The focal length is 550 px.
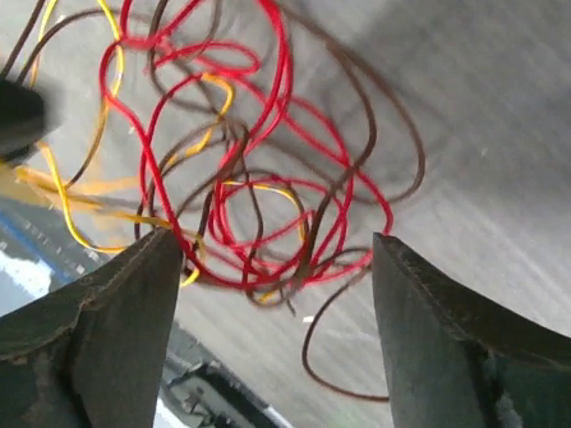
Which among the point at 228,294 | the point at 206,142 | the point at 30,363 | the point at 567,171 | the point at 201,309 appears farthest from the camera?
the point at 201,309

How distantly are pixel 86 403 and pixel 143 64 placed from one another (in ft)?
0.48

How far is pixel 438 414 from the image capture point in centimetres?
8.7

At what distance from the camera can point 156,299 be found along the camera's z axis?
124 mm

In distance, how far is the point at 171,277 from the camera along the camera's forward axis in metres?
0.14

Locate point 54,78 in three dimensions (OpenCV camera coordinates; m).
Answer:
(-0.100, -0.058, 0.234)

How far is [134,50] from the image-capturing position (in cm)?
19.8

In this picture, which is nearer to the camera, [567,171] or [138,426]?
[138,426]

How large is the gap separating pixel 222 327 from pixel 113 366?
8.06 inches

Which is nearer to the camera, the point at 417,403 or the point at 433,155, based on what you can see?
the point at 417,403

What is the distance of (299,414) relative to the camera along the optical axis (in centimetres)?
31.3

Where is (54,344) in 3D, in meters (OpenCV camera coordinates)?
(-0.030, 0.017, 0.073)

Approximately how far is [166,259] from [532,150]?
3.87 inches

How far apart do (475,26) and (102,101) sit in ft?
0.51

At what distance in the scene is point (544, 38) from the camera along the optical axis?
0.13 metres

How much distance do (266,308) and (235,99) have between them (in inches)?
4.42

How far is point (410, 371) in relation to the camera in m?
0.11

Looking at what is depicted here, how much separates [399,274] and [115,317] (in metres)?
0.06

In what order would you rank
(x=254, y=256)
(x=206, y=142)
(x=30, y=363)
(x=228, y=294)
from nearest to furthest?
(x=30, y=363), (x=206, y=142), (x=254, y=256), (x=228, y=294)

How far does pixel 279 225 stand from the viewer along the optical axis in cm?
21.8

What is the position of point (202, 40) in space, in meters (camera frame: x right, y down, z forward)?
(-0.027, -0.057, 0.179)

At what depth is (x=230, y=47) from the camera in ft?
0.57

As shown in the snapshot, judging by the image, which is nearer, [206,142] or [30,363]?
[30,363]
